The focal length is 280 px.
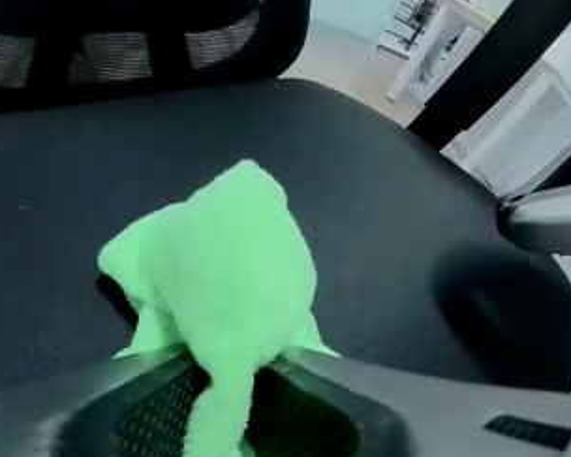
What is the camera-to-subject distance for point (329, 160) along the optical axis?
0.734 ft

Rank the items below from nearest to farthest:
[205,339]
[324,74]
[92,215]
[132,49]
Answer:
[205,339], [92,215], [132,49], [324,74]

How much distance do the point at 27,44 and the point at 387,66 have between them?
9.799ft

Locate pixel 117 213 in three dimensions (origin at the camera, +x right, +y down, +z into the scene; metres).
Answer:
(-0.088, -0.007, 0.132)

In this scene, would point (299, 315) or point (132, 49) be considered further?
point (132, 49)

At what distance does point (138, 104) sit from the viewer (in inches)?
8.03

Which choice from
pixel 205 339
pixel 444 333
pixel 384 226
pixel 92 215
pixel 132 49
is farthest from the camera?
pixel 132 49

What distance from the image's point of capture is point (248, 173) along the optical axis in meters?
0.116

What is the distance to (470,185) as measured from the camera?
258 mm

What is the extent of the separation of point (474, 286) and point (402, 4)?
3.555m

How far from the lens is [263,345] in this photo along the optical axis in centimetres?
9.3

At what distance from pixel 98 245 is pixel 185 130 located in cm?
11.7

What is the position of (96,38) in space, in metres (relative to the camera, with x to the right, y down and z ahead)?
(-0.199, -0.210, 0.225)

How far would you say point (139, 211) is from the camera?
0.138m

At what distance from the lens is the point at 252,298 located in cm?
9.9

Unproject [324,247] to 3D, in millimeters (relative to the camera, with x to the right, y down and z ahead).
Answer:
(22, 11, 166)

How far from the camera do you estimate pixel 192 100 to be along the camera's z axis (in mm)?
230

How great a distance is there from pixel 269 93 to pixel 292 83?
4.9 cm

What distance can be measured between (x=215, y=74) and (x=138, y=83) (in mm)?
110

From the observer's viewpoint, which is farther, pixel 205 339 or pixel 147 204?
pixel 147 204

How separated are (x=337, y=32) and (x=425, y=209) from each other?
3.026 m

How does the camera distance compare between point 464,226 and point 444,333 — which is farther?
point 464,226

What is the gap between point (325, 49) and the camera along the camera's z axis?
2.108 meters
